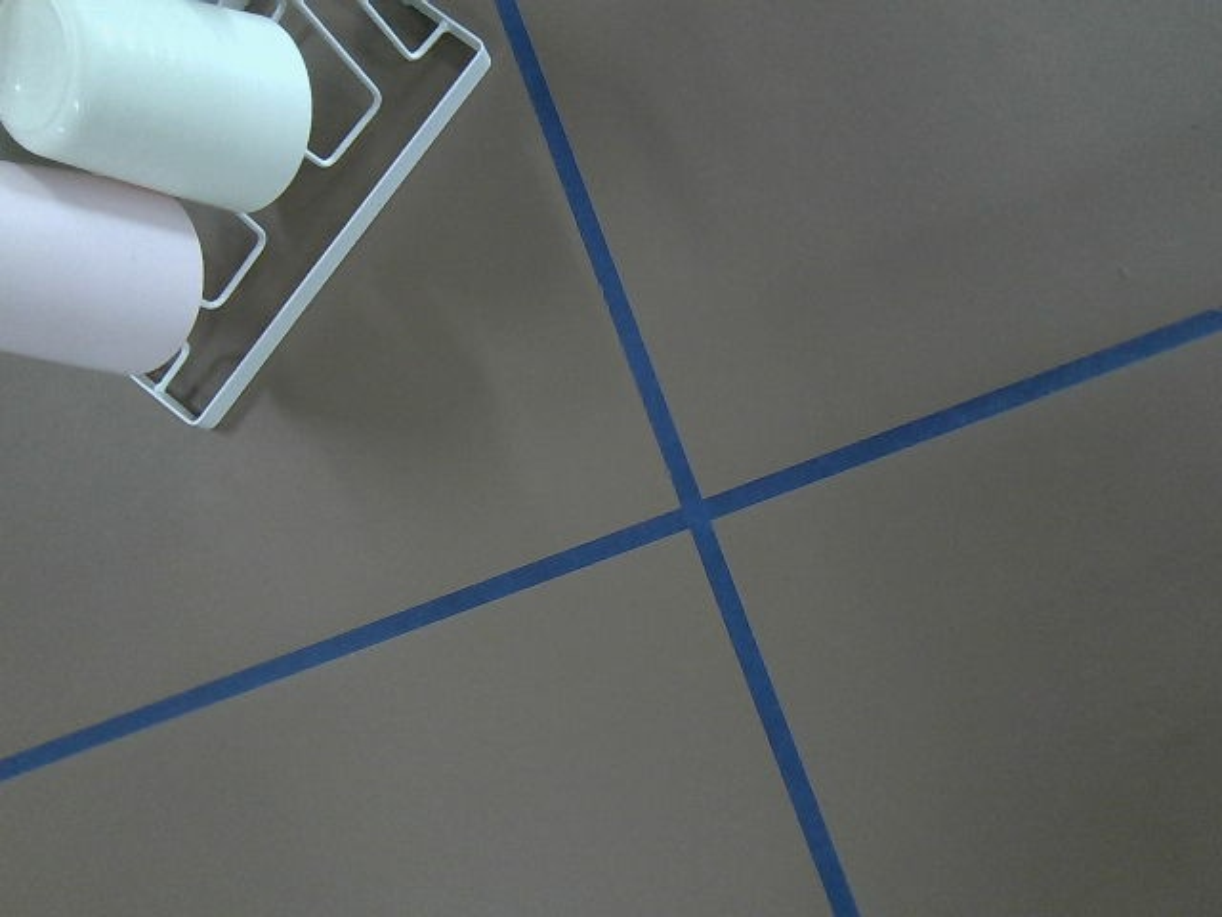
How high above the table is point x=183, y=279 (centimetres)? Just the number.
9.6
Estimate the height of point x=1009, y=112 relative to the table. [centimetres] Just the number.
0.0
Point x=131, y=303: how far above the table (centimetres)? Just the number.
10.8
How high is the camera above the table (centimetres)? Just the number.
39.4
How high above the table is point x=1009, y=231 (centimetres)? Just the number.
0.0
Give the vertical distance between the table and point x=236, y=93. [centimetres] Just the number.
11.4
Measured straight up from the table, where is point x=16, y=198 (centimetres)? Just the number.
14.6
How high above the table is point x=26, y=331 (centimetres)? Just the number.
13.0
